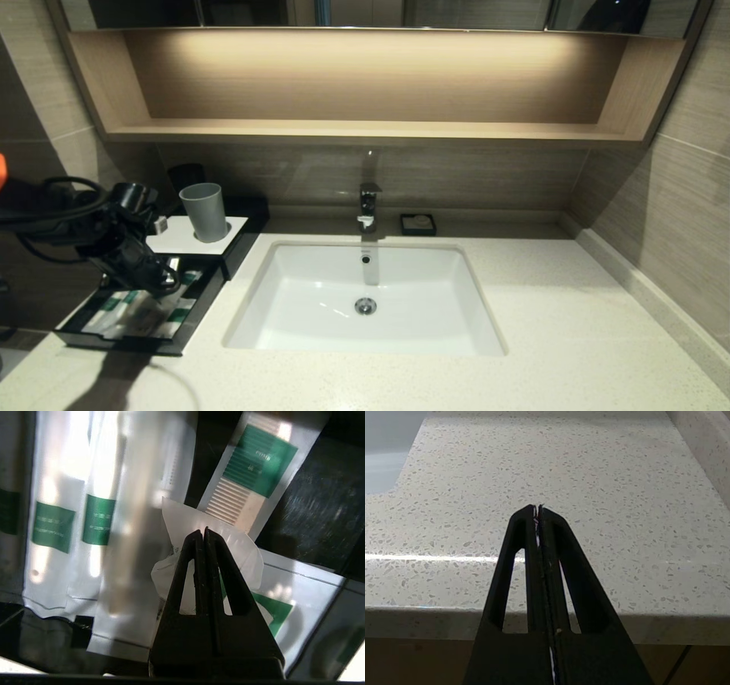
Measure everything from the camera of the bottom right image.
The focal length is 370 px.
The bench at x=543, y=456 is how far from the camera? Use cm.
The depth is 37.0 centimeters.
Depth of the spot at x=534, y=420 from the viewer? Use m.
Estimated at 0.425 meters.
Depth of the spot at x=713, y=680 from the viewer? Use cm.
Roughly 33.4 centimeters from the viewpoint.
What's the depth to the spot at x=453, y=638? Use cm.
Somewhere near 25.8 centimeters.
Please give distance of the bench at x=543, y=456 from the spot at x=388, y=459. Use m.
About 0.335 meters.
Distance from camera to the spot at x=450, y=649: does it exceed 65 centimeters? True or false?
false
